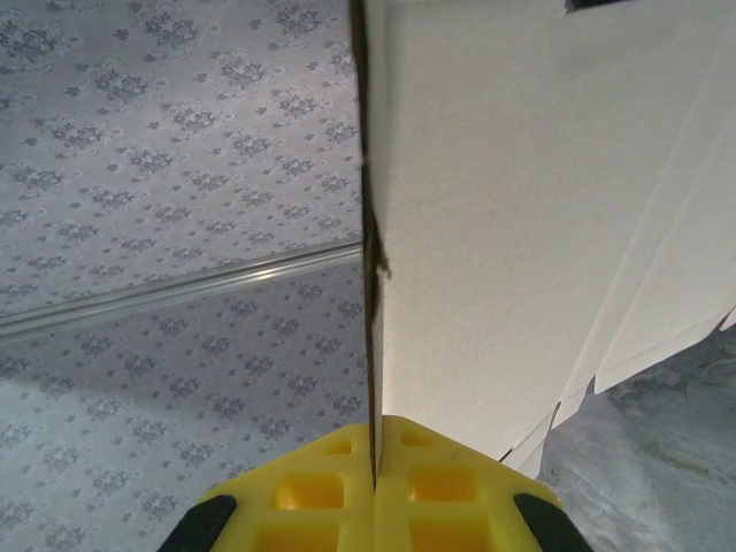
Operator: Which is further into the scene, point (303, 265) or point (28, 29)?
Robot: Point (303, 265) is further away.
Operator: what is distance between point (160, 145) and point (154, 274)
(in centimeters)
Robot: Straight line: 30.8 cm.
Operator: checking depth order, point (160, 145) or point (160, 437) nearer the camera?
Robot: point (160, 145)
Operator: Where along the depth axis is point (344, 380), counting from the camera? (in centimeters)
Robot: 81.7 cm or so.
